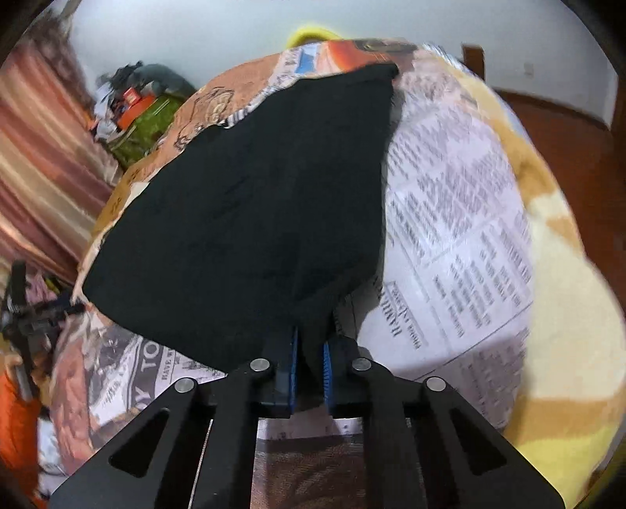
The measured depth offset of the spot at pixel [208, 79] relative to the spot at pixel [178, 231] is 95.2 cm.
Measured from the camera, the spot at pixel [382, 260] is 11.7 cm away.
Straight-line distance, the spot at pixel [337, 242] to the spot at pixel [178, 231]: 15.1 cm.
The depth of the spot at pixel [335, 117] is 16.6 cm.
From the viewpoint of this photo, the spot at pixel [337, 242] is 12.5 cm away.
